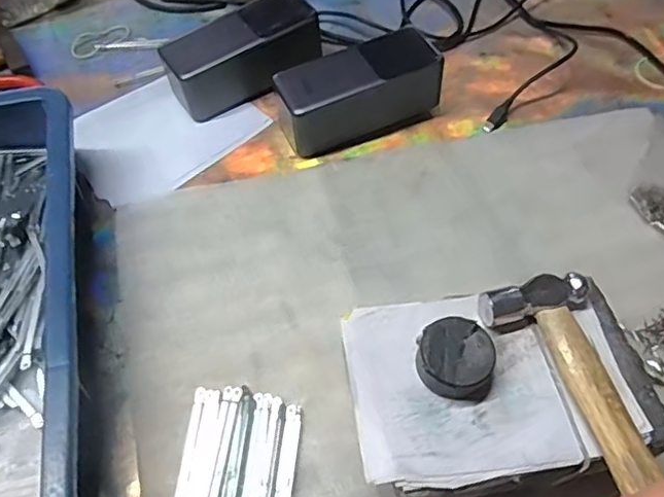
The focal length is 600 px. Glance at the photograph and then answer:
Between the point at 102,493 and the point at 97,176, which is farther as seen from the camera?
the point at 97,176

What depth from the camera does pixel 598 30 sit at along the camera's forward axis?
557mm

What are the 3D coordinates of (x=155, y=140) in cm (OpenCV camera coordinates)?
(-14.3, -8.8, 48.2)

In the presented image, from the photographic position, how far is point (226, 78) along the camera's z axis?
1.579 ft

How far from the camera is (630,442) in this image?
0.955 ft

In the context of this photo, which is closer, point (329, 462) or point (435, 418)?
point (435, 418)

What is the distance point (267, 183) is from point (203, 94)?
0.295 feet

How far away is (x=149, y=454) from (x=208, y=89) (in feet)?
0.911

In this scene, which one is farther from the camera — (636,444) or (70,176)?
(70,176)

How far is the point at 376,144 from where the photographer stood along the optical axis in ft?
1.590

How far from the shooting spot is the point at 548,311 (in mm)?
329

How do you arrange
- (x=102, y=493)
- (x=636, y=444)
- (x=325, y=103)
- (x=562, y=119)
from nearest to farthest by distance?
(x=636, y=444) < (x=102, y=493) < (x=325, y=103) < (x=562, y=119)

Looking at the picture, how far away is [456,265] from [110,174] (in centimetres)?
27.1

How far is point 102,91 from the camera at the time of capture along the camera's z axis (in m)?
0.514

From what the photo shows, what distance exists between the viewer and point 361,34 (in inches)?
21.76

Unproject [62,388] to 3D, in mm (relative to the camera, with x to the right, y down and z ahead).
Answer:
(-138, 72, 303)

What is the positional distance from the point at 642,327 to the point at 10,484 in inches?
15.97

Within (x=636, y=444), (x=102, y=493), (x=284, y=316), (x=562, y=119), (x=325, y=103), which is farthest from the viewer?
(x=562, y=119)

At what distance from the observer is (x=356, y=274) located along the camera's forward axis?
42.4 centimetres

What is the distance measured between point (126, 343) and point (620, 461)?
0.969 feet

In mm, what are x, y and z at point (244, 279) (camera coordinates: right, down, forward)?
(-61, 22, 418)

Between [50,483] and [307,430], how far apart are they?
147 mm

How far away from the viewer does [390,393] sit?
0.315 m
